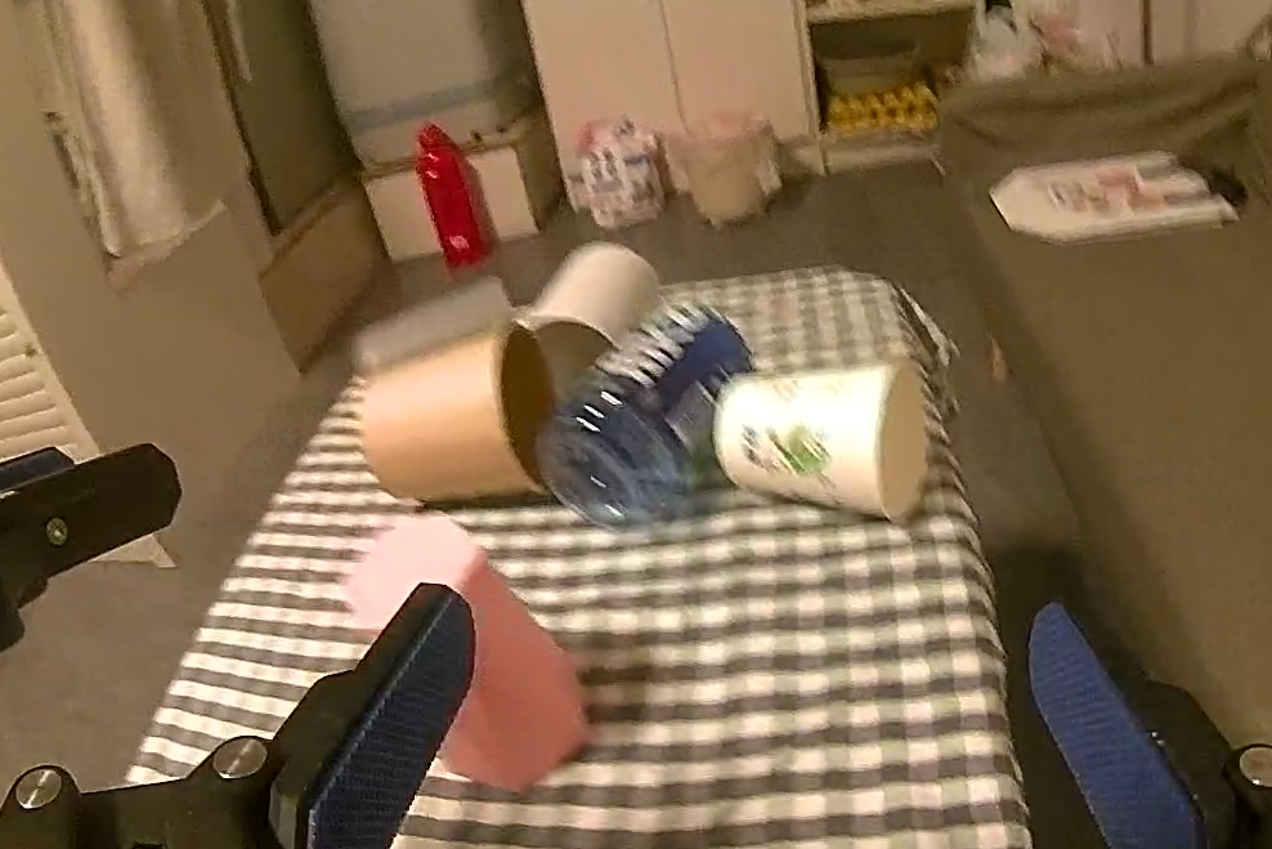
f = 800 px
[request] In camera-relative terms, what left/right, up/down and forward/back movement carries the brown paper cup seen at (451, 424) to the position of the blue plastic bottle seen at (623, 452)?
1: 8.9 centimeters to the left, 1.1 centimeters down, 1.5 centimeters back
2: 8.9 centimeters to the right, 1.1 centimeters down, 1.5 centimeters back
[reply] 2
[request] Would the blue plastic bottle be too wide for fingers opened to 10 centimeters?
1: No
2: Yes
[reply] 1
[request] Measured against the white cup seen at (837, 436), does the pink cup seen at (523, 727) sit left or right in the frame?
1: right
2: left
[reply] 2
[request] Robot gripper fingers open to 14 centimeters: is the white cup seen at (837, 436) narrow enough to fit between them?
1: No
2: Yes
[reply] 2
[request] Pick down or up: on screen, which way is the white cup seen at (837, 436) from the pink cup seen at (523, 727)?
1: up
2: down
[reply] 1
